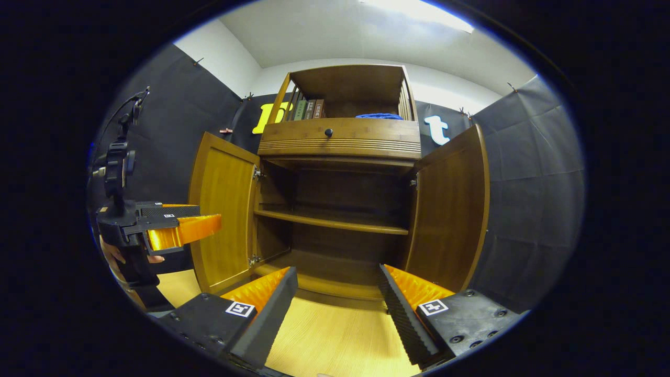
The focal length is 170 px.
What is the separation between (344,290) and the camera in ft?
1.754

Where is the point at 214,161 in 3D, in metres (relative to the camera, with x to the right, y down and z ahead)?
(-0.328, -0.096, 0.363)

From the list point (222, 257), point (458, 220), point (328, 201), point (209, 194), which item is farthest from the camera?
point (328, 201)

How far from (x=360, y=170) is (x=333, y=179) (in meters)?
0.231

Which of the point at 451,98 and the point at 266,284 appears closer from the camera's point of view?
the point at 266,284

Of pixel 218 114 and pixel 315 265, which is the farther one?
pixel 218 114

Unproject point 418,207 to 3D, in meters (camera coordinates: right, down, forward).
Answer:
(0.225, 0.046, 0.418)

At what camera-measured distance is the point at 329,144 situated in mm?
510

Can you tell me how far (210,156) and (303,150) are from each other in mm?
295

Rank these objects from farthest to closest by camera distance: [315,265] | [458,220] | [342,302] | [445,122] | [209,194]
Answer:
[445,122]
[315,265]
[342,302]
[209,194]
[458,220]

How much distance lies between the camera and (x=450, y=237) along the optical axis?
23.8 cm

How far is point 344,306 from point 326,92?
122.2cm

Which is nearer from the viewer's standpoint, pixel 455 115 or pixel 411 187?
pixel 411 187

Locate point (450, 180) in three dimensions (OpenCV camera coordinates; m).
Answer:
(0.213, -0.026, 0.258)

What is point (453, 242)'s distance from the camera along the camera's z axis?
223 millimetres

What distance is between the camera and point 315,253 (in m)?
0.865

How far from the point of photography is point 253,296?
83mm

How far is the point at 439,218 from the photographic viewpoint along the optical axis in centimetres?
29.2

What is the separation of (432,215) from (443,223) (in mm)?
57

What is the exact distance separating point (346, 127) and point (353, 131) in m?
0.030

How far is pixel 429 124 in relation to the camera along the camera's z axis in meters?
0.990

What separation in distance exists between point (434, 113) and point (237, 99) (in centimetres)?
161.6

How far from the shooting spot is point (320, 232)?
2.877ft
